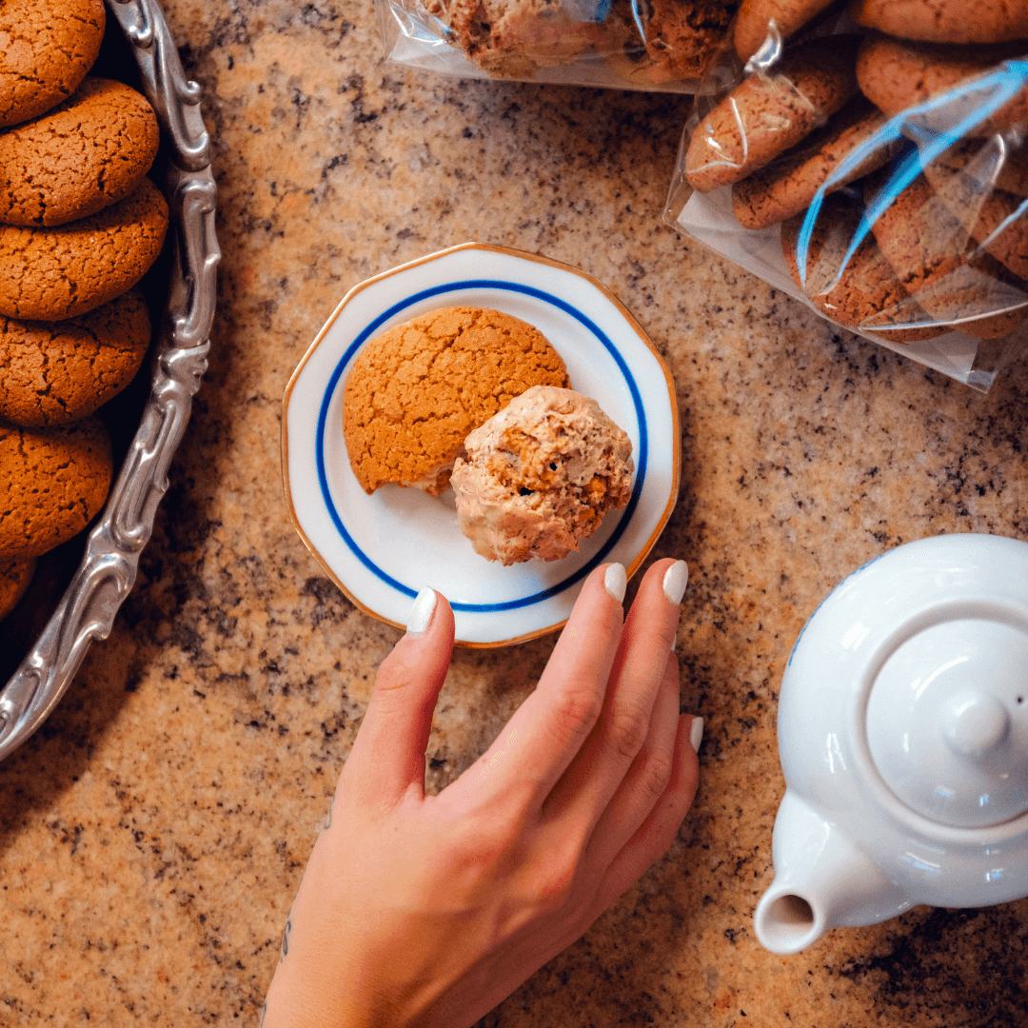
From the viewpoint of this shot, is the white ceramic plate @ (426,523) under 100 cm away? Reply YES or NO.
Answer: YES
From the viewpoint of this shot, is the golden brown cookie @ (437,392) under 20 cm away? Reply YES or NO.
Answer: NO
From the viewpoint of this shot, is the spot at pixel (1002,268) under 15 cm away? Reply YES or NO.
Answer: NO
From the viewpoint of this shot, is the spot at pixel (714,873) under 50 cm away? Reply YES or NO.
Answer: YES
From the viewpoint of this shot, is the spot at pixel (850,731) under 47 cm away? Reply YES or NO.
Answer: YES
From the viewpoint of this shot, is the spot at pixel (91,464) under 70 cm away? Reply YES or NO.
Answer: YES
